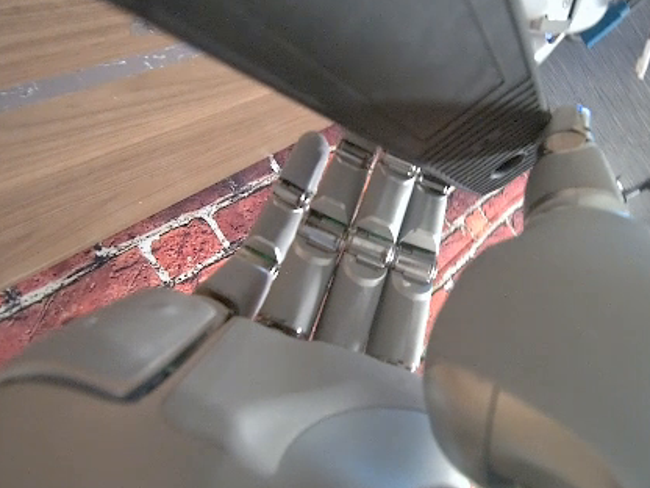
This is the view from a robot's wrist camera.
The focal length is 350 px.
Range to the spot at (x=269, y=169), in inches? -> It's about 25.2 in away.
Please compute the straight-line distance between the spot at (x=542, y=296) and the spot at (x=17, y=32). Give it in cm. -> 30.6 cm
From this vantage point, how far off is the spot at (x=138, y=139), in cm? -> Roughly 38.3 cm.
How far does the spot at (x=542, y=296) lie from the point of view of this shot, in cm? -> Somewhere near 5.0 cm.
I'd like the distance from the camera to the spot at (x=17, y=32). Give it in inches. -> 9.4 in.
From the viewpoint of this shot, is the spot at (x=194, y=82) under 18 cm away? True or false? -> False.
